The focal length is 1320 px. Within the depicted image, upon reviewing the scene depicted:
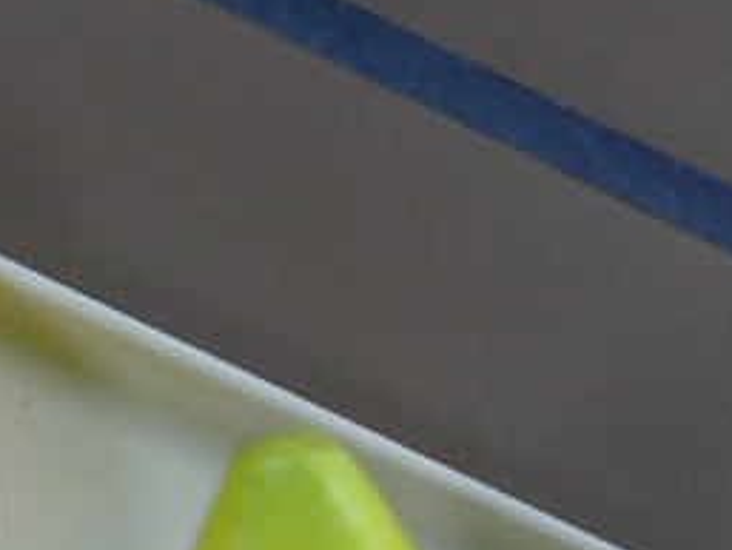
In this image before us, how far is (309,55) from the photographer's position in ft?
0.68

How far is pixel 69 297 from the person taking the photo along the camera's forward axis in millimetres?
188

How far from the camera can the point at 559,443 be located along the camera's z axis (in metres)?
0.20

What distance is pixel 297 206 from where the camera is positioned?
0.665ft

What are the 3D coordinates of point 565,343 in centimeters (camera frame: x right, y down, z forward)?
(3.0, 1.0, 20.4)

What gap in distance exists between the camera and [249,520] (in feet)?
0.48

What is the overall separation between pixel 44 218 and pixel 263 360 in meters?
0.04

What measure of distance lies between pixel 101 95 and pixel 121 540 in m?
0.07

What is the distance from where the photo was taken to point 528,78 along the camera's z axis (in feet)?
0.69

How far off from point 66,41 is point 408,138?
0.05 metres

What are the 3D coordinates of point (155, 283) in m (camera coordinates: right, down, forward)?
(-0.032, 0.001, 0.197)

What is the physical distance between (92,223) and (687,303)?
0.299 ft

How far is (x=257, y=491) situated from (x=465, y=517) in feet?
0.17

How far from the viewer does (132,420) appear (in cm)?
19.2

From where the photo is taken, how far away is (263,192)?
20.3cm

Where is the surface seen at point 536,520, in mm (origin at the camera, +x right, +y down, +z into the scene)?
(24, 35, 192)

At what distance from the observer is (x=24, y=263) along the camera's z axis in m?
0.20
